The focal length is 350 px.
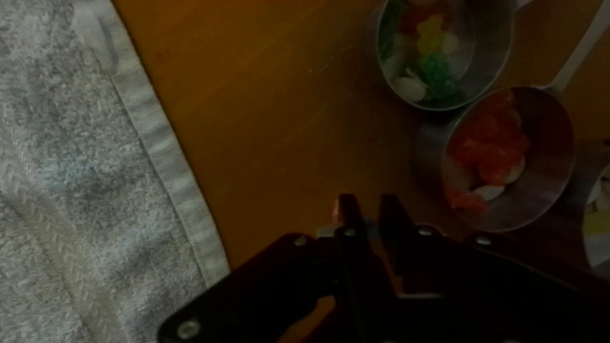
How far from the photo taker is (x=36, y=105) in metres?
0.155

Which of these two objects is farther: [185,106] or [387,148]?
[387,148]

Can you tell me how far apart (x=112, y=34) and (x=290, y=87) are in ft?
0.269

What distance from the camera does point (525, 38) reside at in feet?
0.617

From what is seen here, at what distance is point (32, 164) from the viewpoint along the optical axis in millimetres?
160

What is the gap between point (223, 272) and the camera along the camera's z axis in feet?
0.624

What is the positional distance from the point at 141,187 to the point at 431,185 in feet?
0.482

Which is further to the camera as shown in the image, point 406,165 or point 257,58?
point 406,165

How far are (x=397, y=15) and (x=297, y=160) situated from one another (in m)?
0.085

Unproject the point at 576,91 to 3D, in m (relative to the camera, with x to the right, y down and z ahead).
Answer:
(0.153, -0.047, 0.199)

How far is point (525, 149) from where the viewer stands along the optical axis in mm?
191

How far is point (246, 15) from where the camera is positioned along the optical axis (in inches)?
6.44

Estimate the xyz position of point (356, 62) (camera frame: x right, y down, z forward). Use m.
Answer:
(0.025, -0.056, 0.178)

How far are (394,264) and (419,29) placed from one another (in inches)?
4.34

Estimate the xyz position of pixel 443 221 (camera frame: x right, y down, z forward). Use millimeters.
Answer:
(81, 29, 208)

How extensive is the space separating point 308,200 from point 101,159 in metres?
0.103

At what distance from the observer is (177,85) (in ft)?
0.544

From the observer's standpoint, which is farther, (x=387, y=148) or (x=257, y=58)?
(x=387, y=148)

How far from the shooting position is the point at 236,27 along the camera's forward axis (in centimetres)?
16.4

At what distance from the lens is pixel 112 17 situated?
152mm

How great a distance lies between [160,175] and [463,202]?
0.156 metres
